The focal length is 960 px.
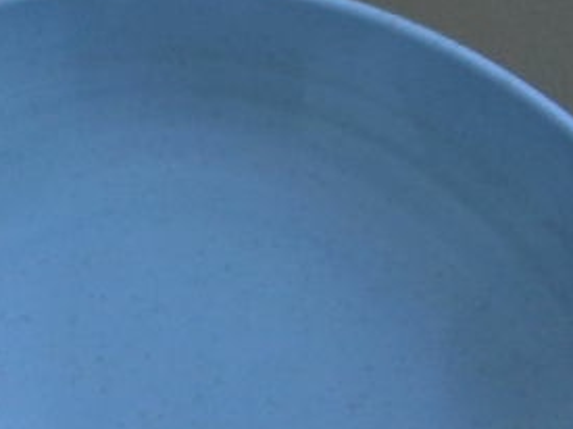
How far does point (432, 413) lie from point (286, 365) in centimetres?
2.9

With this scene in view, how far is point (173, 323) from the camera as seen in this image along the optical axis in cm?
20.1

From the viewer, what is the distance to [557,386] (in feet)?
0.640

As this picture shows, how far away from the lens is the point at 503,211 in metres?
0.189

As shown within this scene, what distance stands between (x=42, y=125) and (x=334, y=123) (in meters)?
0.059

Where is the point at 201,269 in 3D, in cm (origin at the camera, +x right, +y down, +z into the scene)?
(-1.8, 1.1, 20.0)

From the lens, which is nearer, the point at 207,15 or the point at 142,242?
the point at 207,15

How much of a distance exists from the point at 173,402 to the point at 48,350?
1.12 inches

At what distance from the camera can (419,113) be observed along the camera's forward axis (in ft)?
0.601

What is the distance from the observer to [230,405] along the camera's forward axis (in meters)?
0.202

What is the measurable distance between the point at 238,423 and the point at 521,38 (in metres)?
0.096

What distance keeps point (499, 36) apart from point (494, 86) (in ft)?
0.084

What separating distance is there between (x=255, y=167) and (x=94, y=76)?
0.122 feet

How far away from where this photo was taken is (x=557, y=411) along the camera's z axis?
0.642 ft

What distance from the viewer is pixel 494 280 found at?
0.636ft

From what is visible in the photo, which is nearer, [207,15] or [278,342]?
[207,15]

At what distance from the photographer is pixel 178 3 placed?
17.3cm

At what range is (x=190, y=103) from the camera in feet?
0.626

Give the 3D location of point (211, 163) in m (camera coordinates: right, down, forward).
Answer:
(-0.015, -0.010, 0.195)

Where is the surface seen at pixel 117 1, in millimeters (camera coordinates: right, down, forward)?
(-31, -39, 173)
